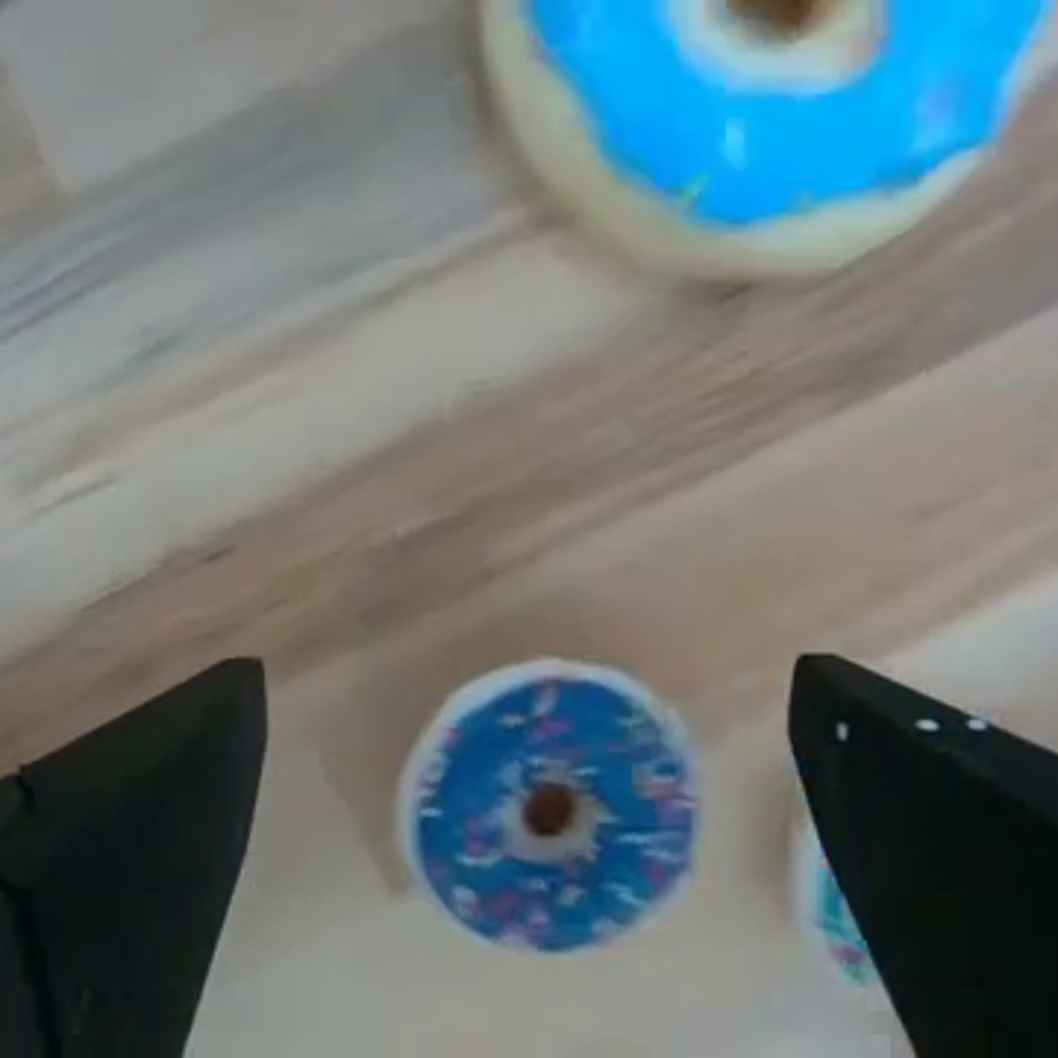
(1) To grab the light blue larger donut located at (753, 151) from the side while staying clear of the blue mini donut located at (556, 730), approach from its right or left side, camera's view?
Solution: Right
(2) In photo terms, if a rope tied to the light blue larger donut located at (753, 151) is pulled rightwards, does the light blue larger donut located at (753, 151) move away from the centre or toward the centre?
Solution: Away from the centre
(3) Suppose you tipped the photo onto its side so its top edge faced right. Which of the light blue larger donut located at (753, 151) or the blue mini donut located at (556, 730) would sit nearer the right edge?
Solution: The light blue larger donut
